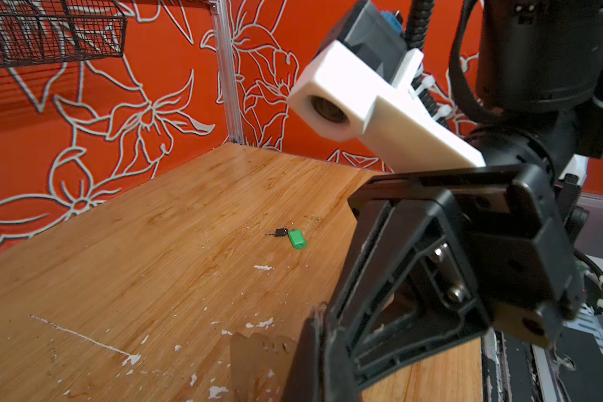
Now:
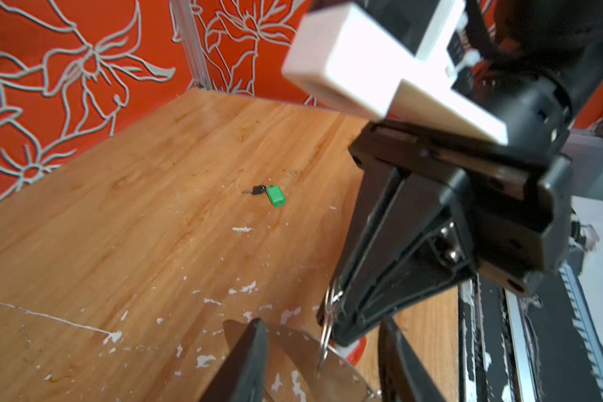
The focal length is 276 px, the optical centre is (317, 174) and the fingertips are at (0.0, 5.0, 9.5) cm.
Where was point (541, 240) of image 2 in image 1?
[535, 246]
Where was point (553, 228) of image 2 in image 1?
[545, 233]
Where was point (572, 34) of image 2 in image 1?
[538, 99]
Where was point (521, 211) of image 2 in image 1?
[511, 226]
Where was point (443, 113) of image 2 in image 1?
[422, 137]
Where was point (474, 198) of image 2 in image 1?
[464, 219]
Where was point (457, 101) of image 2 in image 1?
[432, 125]
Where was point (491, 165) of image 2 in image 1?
[475, 187]
